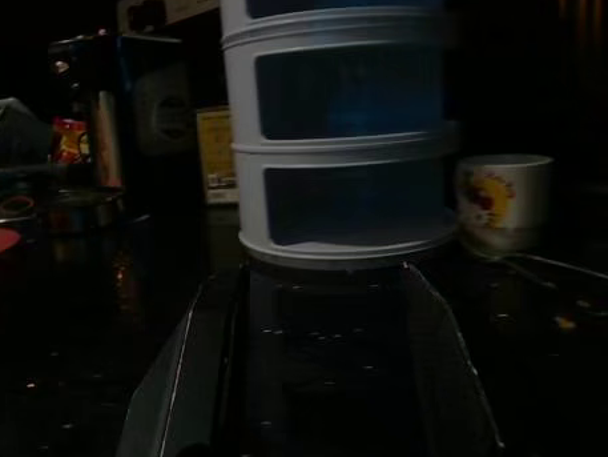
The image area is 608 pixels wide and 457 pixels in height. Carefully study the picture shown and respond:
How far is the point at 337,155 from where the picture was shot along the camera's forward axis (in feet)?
1.504

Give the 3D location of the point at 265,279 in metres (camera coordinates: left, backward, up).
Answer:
(0.034, -0.475, -0.044)

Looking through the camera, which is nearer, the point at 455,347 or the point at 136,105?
the point at 455,347

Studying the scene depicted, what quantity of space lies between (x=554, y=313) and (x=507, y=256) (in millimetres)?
113

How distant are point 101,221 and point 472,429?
2.313 feet

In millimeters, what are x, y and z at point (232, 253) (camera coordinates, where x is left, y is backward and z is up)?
(74, -555, -25)

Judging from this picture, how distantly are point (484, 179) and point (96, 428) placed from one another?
1.219 ft

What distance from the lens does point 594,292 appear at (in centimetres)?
39.7

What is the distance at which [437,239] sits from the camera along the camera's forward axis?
1.625 ft

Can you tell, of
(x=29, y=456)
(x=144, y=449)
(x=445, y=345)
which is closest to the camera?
(x=144, y=449)

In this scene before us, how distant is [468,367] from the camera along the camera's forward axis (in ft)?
0.260

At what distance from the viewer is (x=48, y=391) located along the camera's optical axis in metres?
0.309

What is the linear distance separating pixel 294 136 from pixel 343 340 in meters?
0.227

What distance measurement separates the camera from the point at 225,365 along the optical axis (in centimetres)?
7.7

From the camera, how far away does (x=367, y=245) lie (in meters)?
0.490

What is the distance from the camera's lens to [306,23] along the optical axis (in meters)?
0.439

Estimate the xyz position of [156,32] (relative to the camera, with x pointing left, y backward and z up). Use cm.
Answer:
(28.8, -102.0, 38.1)

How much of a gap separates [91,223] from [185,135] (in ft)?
0.605

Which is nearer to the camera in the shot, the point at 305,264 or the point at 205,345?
the point at 205,345

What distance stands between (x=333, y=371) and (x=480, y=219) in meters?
0.254

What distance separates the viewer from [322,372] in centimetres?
31.0

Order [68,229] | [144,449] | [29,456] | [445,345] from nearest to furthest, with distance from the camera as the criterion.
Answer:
[144,449]
[445,345]
[29,456]
[68,229]
